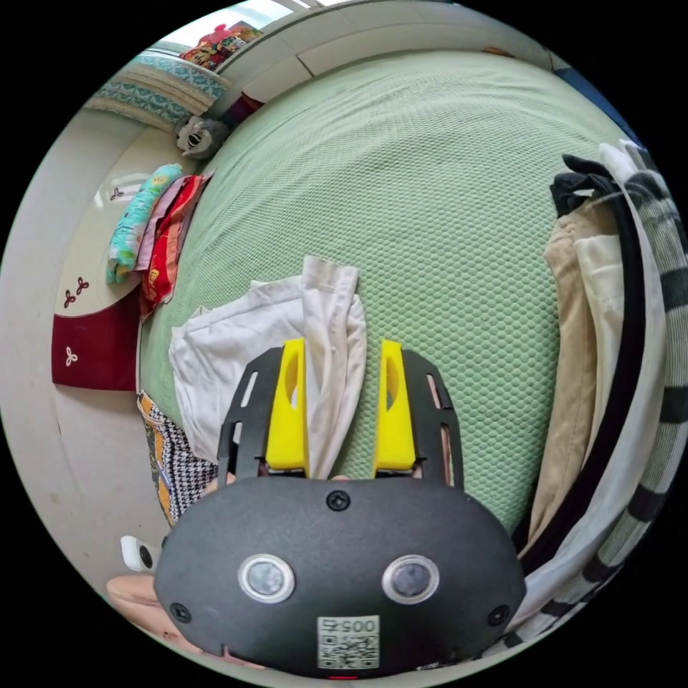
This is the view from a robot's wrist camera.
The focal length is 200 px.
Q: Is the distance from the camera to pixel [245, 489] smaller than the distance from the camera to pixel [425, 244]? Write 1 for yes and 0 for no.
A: 1
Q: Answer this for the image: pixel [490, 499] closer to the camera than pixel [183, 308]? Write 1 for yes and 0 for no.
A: 1
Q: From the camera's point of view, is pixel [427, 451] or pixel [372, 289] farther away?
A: pixel [372, 289]
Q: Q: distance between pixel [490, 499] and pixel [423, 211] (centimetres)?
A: 29.0
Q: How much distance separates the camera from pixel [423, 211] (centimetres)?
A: 17.2
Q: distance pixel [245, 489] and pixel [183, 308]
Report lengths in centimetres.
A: 61.3
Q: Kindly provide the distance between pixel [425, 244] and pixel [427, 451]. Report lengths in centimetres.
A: 18.1
